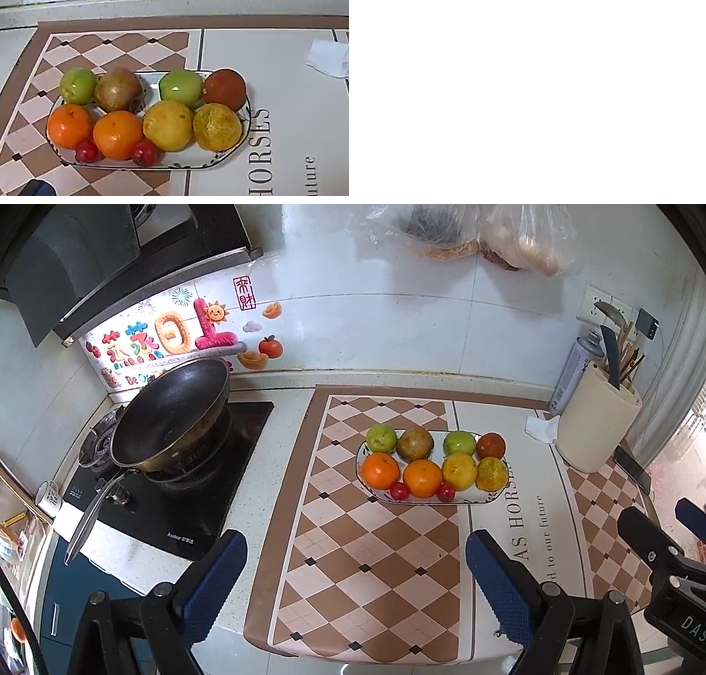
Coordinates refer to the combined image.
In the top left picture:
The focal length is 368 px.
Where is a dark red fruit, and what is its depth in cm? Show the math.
Position in the image: (225, 88)
Edge pixels: (203, 82), (246, 93)
Span in pixels = sqrt((246 - 203)**2 + (93 - 82)**2) = 44 px
True span ~ 5.6 cm
Depth = focal length * true span / span in pixels = 368 * 5.6 / 44 = 46.8 cm
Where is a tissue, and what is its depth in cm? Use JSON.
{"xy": [334, 56], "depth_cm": 55.2}
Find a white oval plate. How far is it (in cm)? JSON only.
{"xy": [203, 164], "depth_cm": 44.0}
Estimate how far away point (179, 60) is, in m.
0.581
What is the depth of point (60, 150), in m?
0.445
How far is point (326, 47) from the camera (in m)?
0.566
